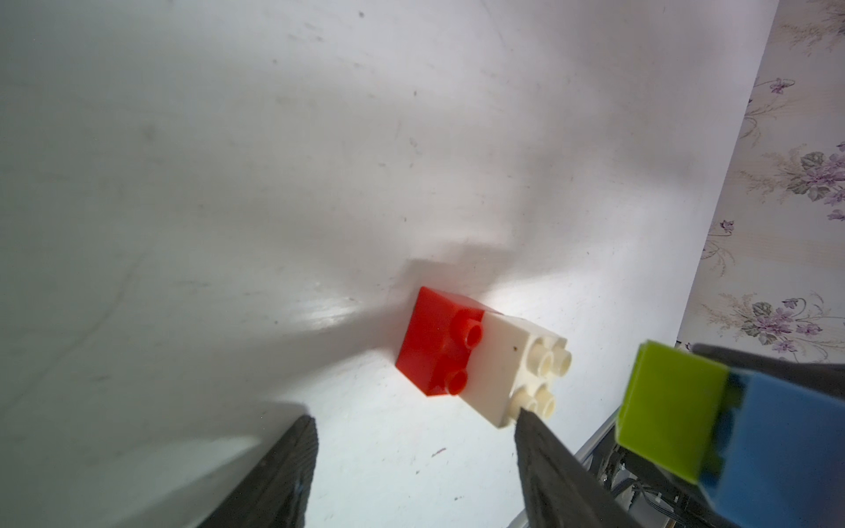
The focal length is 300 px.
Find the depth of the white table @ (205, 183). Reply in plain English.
The depth is 62 mm.
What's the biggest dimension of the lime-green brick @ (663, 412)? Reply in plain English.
Estimated 31 mm.
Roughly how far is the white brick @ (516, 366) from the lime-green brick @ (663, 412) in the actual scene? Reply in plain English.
Roughly 42 mm.
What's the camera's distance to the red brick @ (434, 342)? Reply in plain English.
Somewhere near 102 mm.
